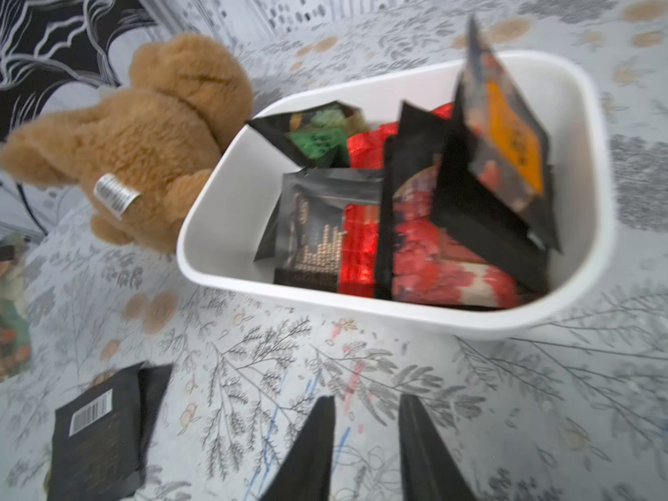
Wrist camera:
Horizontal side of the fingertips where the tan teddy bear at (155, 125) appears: left
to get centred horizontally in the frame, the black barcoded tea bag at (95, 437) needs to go right.
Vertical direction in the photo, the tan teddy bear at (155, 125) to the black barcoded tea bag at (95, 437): down.
